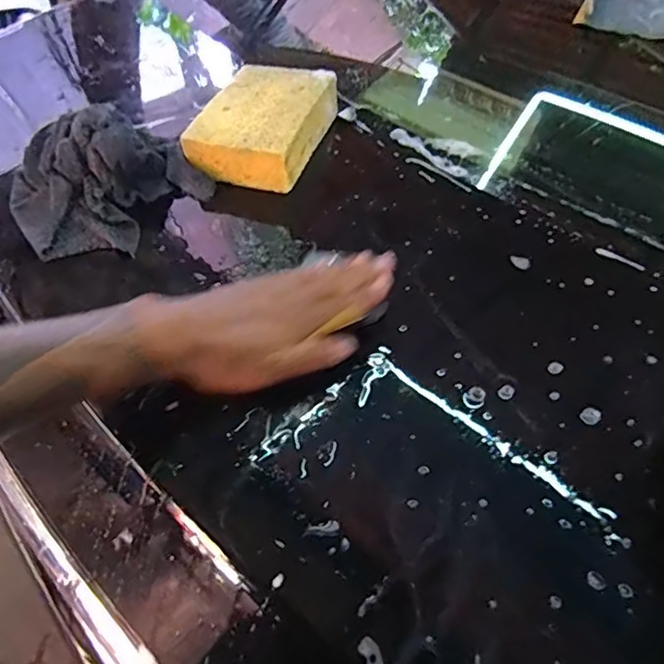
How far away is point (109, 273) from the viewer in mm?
490

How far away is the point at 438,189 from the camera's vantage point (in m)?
0.54

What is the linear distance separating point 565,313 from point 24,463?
44.9cm

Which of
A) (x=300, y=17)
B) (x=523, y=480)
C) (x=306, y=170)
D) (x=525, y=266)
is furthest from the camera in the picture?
(x=300, y=17)

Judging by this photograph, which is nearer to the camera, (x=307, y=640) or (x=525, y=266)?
(x=307, y=640)

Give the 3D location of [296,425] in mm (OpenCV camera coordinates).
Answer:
(-24, 63, 385)

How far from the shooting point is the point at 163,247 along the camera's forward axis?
499 mm

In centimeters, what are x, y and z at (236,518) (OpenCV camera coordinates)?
(-6.1, 11.8, 36.2)

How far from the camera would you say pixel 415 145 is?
0.60 meters

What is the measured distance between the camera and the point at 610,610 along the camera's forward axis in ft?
1.02

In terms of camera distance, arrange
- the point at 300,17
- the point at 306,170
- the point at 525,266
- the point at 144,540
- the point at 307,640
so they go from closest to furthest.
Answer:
the point at 307,640 → the point at 144,540 → the point at 525,266 → the point at 306,170 → the point at 300,17

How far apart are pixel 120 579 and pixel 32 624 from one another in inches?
48.20

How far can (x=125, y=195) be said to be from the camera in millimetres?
534

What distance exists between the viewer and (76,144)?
0.53 metres

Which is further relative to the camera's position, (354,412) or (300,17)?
(300,17)

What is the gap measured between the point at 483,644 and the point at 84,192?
0.48m

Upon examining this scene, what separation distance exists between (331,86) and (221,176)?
149 millimetres

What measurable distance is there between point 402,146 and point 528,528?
404 mm

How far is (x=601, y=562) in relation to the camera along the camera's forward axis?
323 mm

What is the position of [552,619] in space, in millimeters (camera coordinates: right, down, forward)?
(120, 156, 309)

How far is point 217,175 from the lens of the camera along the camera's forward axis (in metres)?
0.55

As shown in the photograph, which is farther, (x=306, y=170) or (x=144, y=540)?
(x=306, y=170)

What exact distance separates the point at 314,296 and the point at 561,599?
250 mm
